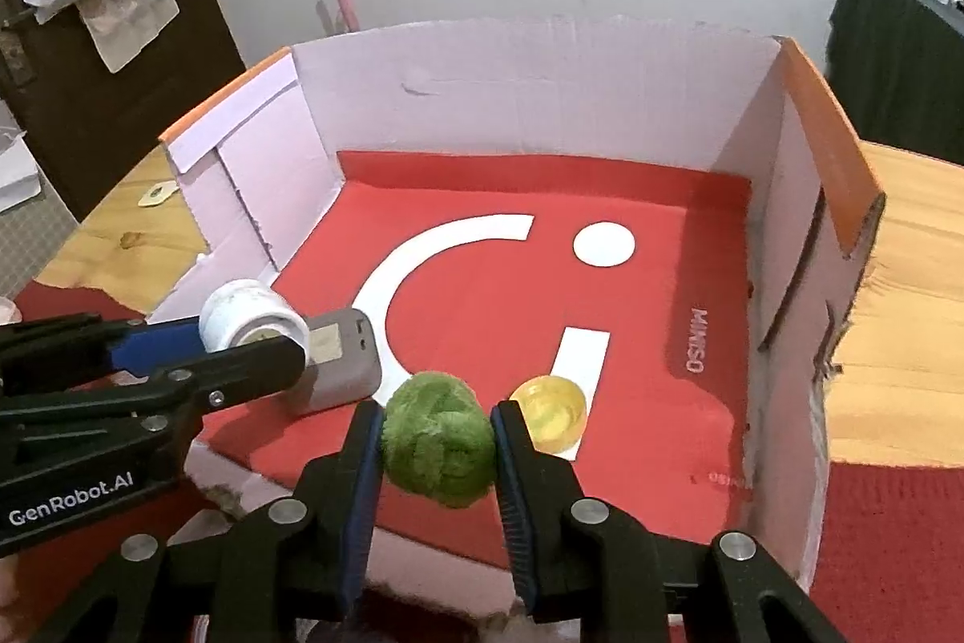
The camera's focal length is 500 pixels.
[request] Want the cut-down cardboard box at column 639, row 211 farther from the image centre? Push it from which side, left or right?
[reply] left
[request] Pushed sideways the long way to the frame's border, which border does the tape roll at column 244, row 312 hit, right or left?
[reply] right
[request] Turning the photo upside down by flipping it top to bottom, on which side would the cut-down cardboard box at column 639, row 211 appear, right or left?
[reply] right
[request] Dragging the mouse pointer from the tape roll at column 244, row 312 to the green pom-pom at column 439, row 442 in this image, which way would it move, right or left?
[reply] right
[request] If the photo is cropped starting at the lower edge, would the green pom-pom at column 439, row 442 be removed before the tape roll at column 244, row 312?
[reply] yes
